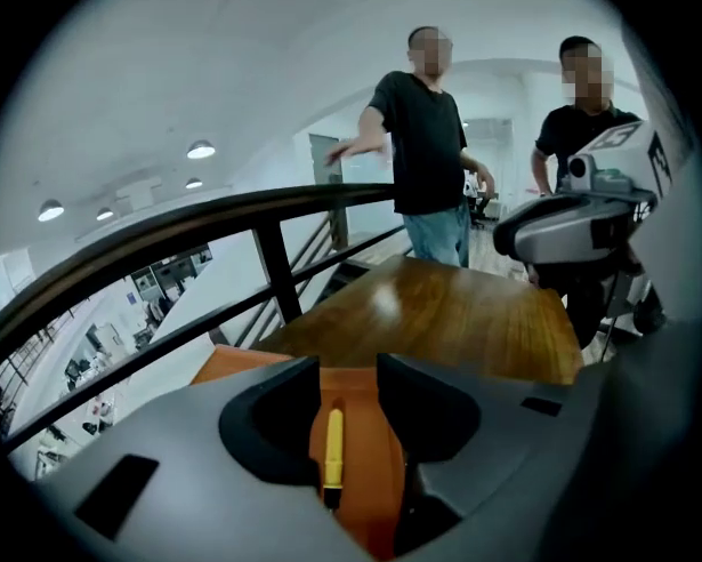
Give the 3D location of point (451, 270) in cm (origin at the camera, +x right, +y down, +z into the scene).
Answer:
(32.0, -3.3, 50.3)

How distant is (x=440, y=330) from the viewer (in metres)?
0.304

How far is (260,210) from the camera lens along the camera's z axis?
301mm

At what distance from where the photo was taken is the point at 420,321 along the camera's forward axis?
333 mm

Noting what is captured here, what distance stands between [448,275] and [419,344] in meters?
0.287

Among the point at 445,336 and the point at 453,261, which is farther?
the point at 453,261

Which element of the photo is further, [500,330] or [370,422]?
[500,330]

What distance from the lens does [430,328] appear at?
313 mm

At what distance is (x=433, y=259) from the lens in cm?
66.0

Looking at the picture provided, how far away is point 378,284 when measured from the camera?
0.473 m

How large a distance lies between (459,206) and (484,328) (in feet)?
1.723

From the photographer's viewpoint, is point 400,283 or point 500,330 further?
point 400,283

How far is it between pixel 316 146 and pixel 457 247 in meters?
3.838

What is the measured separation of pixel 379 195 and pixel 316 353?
573 millimetres

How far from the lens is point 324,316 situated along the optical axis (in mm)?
374

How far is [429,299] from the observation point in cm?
39.1

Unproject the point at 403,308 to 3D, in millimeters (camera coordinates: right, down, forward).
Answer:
(117, 63, 374)

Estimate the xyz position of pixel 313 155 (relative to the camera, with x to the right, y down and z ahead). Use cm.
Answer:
(-78.8, -262.7, 307.7)

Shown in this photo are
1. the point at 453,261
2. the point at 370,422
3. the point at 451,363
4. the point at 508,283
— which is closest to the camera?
the point at 370,422

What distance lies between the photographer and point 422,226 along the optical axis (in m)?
0.639

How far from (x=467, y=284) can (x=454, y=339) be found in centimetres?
21.8

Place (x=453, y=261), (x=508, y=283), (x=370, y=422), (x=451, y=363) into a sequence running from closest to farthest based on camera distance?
1. (x=370, y=422)
2. (x=451, y=363)
3. (x=508, y=283)
4. (x=453, y=261)

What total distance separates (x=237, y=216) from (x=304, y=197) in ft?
0.524
